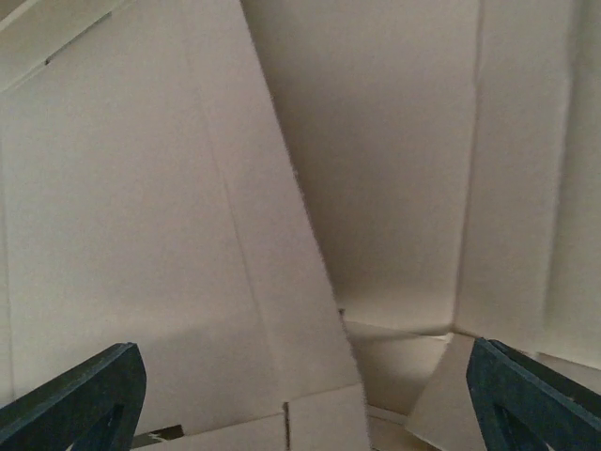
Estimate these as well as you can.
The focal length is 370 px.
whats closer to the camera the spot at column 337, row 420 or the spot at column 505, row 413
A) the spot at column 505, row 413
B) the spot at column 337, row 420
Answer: A)
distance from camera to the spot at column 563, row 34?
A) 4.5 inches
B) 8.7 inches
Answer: A)
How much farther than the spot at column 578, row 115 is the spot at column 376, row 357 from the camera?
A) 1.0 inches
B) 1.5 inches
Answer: A)
